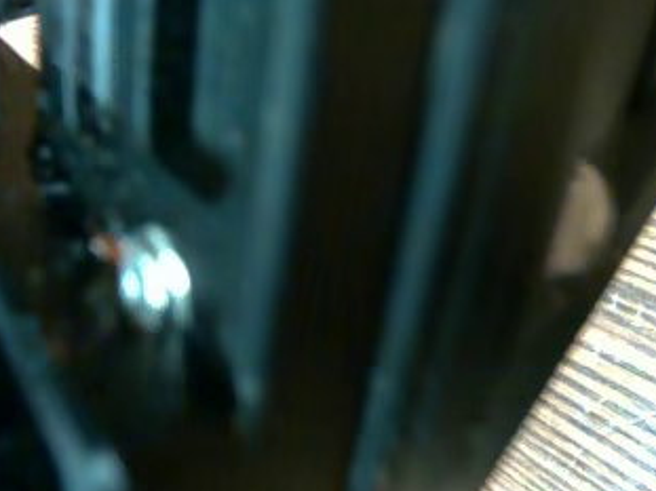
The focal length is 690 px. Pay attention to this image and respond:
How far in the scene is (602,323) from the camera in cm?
10.8

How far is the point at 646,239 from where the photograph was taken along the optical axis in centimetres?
9.8

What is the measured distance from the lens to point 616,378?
108 mm

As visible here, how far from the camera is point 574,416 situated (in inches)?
4.60

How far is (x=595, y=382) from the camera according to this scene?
0.111m
